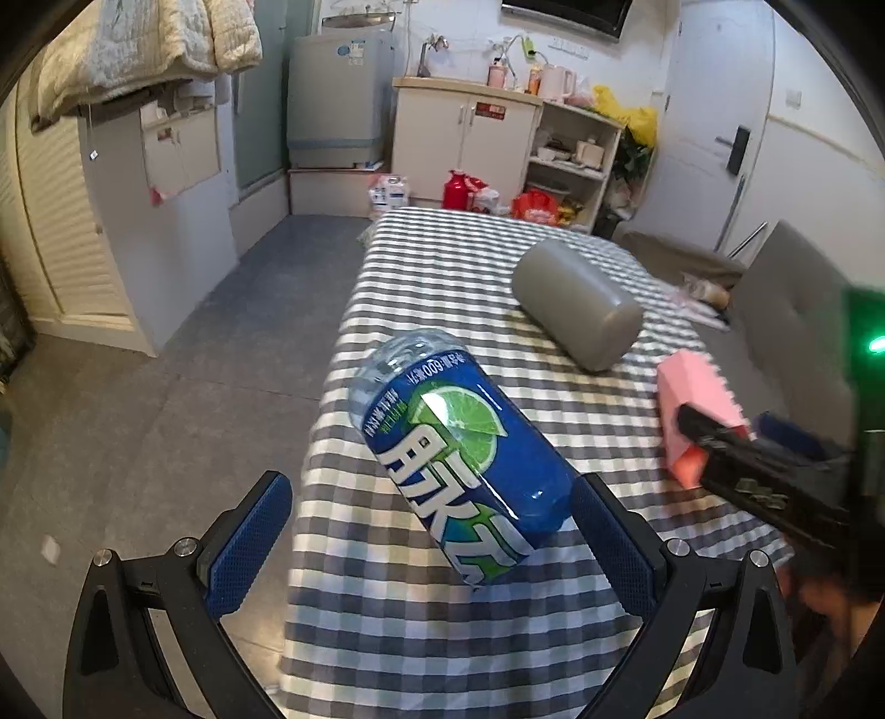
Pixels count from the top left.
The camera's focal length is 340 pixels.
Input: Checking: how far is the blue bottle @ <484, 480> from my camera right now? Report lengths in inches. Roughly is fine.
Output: Around 5 in.
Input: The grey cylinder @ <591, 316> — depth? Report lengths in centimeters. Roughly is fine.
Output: The camera is 22 cm from the grey cylinder @ <591, 316>.
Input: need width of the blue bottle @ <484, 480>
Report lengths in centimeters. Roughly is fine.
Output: It's about 6 cm across.
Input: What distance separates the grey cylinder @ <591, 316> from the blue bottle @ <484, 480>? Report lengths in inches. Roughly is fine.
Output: Approximately 6 in.
